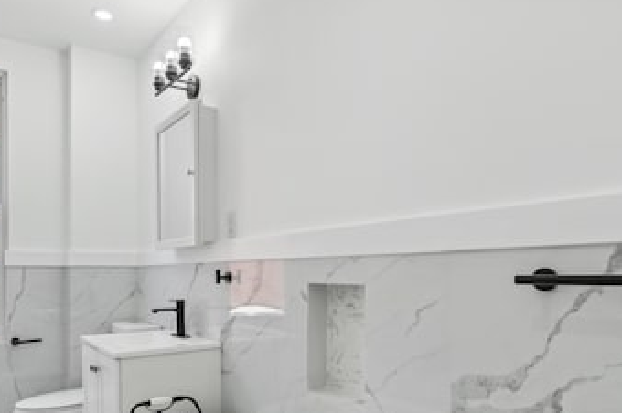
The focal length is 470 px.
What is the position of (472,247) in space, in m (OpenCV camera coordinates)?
(0.39, 0.11, 1.21)

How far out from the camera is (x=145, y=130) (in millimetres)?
3158

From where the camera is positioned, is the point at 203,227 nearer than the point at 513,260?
No

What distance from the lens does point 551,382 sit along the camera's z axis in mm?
1027

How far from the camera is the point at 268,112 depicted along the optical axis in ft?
6.59

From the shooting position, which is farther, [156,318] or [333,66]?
[156,318]

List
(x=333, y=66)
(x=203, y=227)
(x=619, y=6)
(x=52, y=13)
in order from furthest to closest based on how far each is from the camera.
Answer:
1. (x=52, y=13)
2. (x=203, y=227)
3. (x=333, y=66)
4. (x=619, y=6)

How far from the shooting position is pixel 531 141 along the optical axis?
1157 mm

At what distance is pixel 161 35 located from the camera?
302 cm

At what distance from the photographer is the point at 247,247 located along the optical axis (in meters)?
2.03

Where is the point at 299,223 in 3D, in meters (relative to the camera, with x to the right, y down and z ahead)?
(-0.06, 0.08, 1.80)

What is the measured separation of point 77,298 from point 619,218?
2.94 metres

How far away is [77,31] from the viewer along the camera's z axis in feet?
9.66

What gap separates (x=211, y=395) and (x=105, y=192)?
172cm

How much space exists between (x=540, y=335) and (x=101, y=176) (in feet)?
9.33

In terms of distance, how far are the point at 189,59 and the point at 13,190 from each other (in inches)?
58.2

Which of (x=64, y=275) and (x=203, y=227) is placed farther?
(x=64, y=275)

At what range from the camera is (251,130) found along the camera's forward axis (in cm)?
210

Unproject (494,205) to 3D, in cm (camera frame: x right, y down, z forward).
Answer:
(44, 1, 120)

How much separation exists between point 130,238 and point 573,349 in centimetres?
280

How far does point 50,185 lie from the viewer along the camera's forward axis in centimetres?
299

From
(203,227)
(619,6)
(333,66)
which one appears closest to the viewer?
(619,6)

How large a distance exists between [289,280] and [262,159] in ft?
1.78
